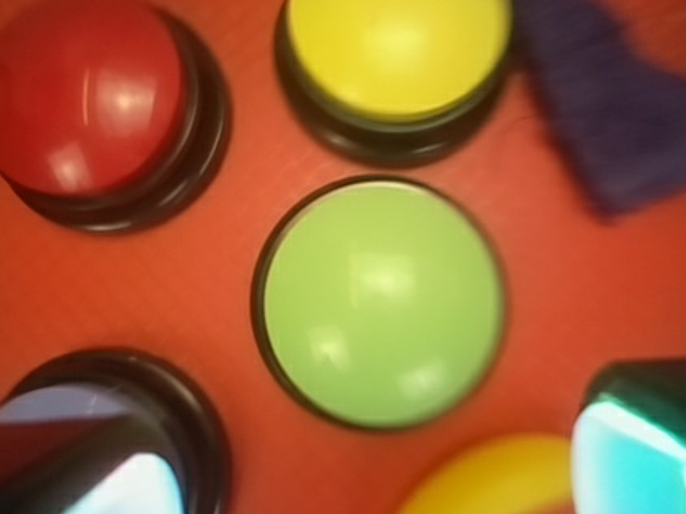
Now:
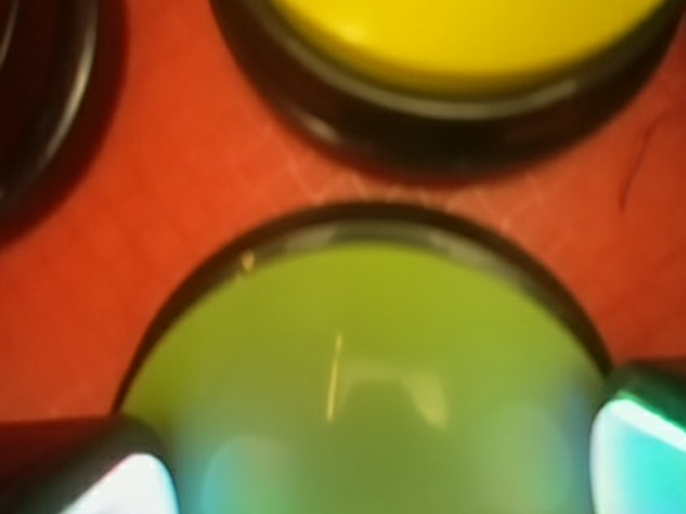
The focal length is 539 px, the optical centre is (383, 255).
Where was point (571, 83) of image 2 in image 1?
[453, 112]
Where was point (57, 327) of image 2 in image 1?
[207, 256]
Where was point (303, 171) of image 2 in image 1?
[331, 167]
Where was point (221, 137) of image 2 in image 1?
[288, 152]
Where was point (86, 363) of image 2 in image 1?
[224, 273]
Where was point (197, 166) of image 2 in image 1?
[276, 168]
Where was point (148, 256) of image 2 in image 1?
[254, 215]
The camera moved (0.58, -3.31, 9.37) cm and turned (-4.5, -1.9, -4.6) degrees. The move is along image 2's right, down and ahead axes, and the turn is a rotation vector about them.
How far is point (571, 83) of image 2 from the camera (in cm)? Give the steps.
In image 1: (453, 112)
Lens distortion: small
With the camera's turn undone = (453, 112) rotated by (4.5, 1.9, 4.6) degrees = (487, 72)
Disparity in x = 487 - 571 = -84 px
Pixels from centre = 487 - 383 = 104 px
Depth = (focal length * move right - pixels from centre * move ahead) / disparity = (539 * 0.58 - 104 * 9.37) / (-84) = (312.62 - 974.48) / (-84) = -661.86 / (-84) = 7.9 cm
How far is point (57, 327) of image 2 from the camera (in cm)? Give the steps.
In image 1: (207, 256)
Lens distortion: too large to triangulate
Depth ~ 10.0 cm
